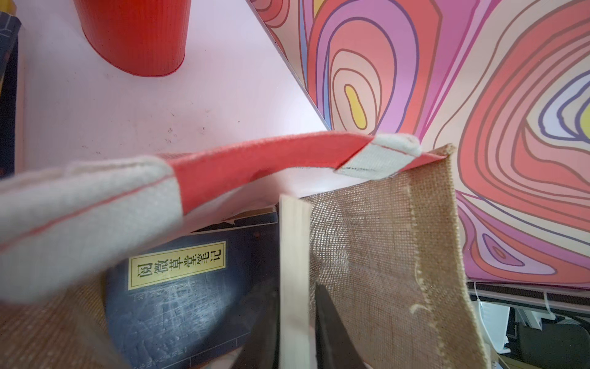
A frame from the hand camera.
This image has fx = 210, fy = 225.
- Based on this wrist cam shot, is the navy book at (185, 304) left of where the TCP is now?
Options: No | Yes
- Yes
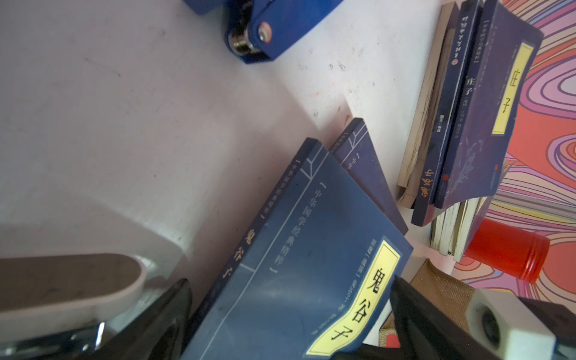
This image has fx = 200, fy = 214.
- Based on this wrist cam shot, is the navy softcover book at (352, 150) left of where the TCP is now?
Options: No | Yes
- No
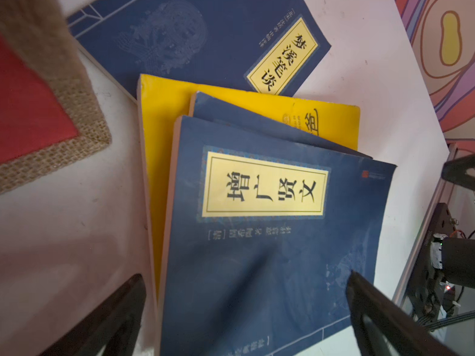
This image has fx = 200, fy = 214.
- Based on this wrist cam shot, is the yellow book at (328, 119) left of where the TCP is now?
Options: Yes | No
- No
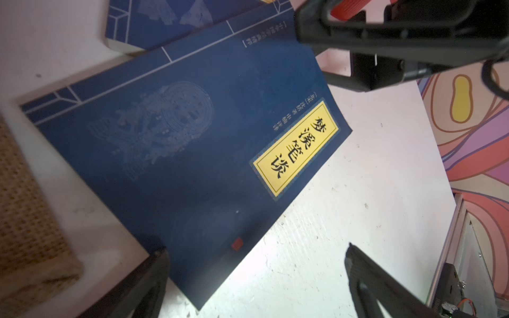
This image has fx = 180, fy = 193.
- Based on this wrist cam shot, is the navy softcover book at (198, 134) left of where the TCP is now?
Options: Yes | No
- Yes
